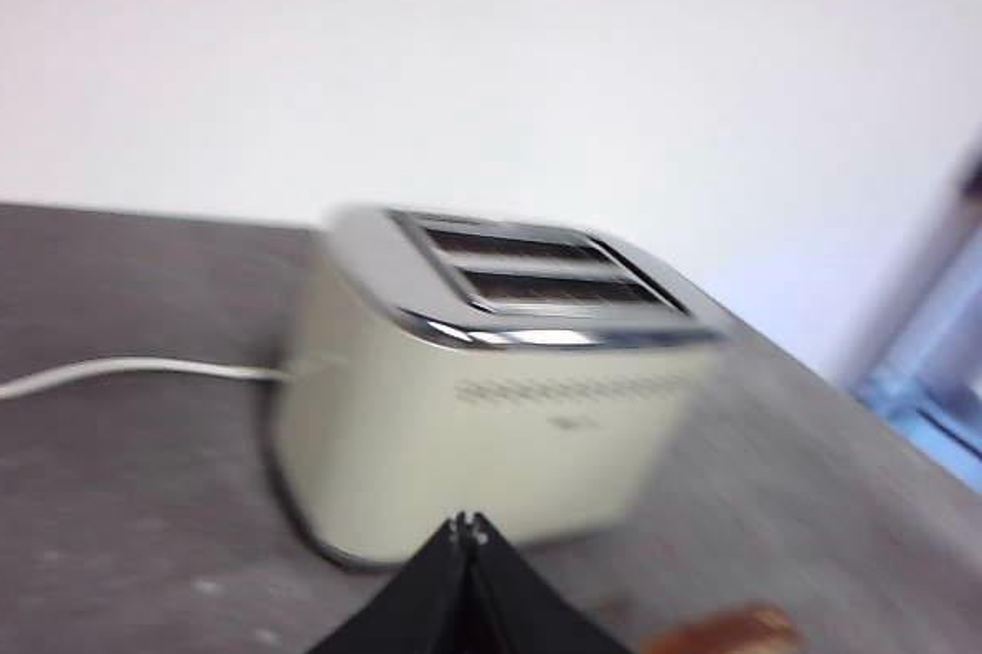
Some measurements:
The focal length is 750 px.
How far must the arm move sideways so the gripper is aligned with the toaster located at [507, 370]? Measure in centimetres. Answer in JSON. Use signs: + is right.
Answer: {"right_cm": 2.0}
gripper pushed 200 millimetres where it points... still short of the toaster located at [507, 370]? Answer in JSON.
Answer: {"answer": true}
